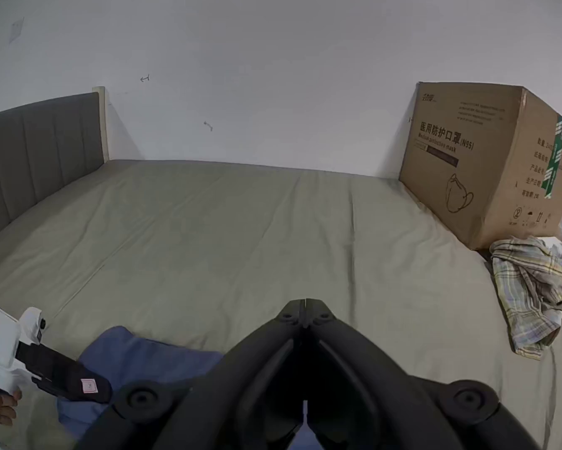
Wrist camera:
Input: What's the camera depth reading for the spot at (305, 79)? Tell me briefly.
Output: The spot at (305, 79) sits about 85.6 cm away.
Input: distance the spot at (221, 62) and the spot at (101, 265)
Tell me briefly.
Output: Roughly 87.2 cm in a straight line.
Input: whether the spot at (213, 71) is farther from the viewer than the spot at (181, 142)
True or false?
Output: False
